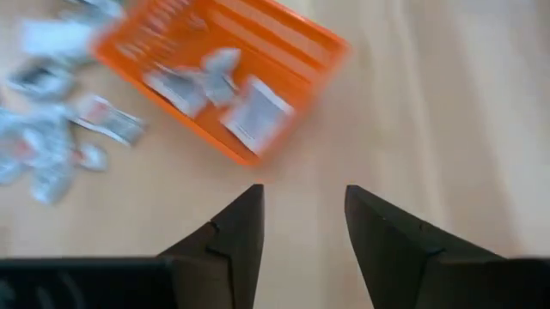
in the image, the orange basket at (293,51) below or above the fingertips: above
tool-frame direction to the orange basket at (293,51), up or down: up
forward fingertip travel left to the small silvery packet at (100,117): 0.143 m
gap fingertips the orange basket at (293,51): 0.197 m
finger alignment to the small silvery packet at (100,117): left: 0.165 m, up: 0.002 m
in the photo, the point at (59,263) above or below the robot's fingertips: below
